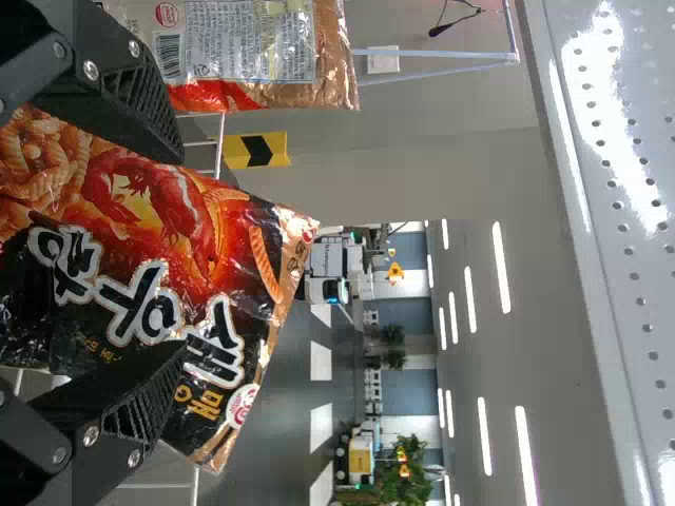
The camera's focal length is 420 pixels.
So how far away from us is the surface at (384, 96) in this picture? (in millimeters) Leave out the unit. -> 1480
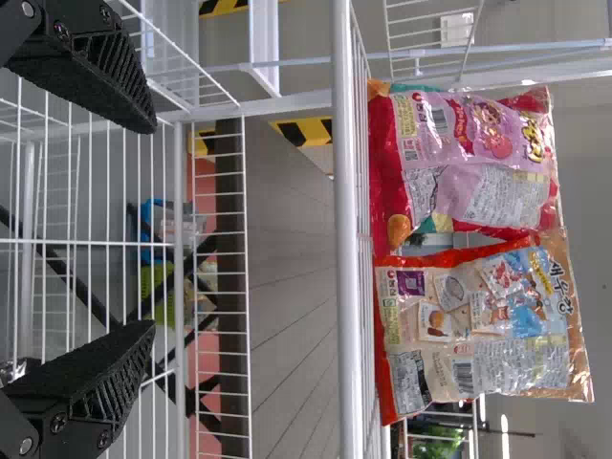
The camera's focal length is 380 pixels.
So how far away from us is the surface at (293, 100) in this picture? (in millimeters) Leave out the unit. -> 464
